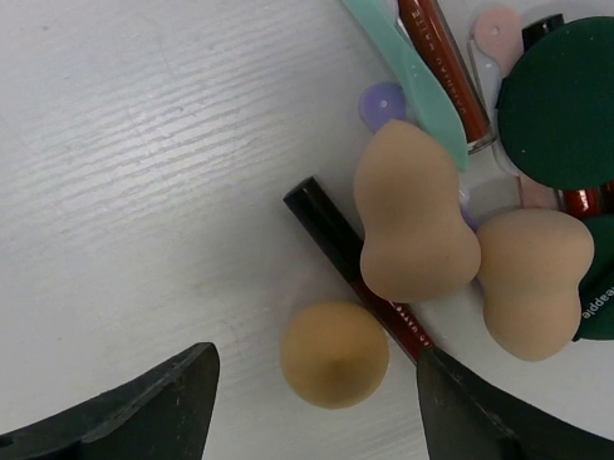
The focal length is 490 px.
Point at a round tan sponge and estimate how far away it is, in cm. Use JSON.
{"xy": [333, 352], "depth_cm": 16.5}
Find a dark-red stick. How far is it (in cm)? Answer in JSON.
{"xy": [347, 253], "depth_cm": 17.2}
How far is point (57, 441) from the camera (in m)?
0.08
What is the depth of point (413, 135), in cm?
14.7
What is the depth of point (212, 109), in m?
0.16
